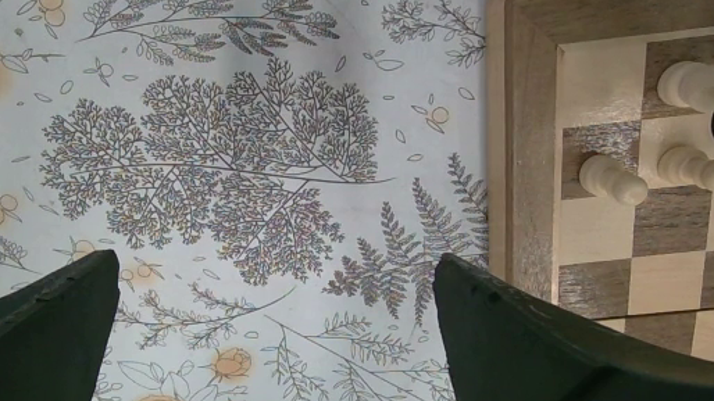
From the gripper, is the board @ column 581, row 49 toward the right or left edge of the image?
Right.
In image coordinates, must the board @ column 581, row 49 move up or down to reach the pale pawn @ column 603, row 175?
Down.
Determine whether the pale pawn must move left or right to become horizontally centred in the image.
Left.
